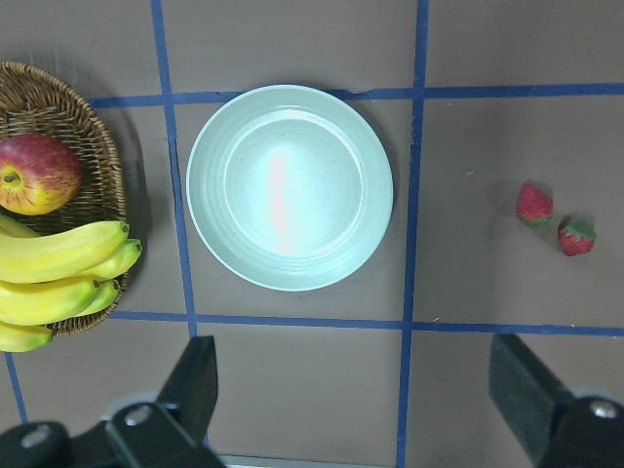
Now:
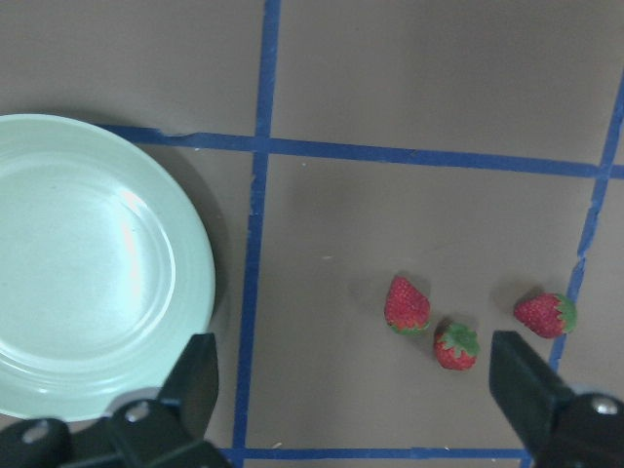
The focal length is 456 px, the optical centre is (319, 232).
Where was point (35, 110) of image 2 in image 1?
[272, 86]
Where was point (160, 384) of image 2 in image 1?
[354, 268]
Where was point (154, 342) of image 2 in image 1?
[349, 239]
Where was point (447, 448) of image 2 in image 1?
[572, 325]
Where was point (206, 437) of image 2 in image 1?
[382, 311]
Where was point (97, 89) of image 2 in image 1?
[310, 67]
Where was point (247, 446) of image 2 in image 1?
[413, 319]
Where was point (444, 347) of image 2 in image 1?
[566, 235]
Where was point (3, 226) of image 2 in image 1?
[255, 164]
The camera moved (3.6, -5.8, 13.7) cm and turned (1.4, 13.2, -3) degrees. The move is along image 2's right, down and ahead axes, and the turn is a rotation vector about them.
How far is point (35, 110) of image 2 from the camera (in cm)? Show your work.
Match in image 1: (272, 86)
Lens distortion: small
With the camera's turn undone = (272, 86) rotated by (-1.4, -13.2, 3) degrees = (170, 86)
Parallax in x = 170 - 35 = 135 px
Pixels from centre = 170 - 319 = -149 px
Depth = (focal length * move right - pixels from centre * move ahead) / parallax = (456 * 3.6 - (-149) * 13.7) / 135 = (1641.6 - (-2041.3)) / 135 = 3682.9 / 135 = 27.3 cm
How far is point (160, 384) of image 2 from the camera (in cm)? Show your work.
Match in image 1: (354, 268)
Lens distortion: small
With the camera's turn undone = (354, 268) rotated by (-1.4, -13.2, 3) degrees = (246, 279)
Parallax in y = 279 - 384 = -105 px
Pixels from centre = 279 - 232 = 47 px
Depth = (focal length * move down - pixels from centre * move ahead) / parallax = (456 * (-5.8) - 47 * 13.7) / (-105) = (-2644.8 - 643.9) / (-105) = -3288.7 / (-105) = 31.3 cm
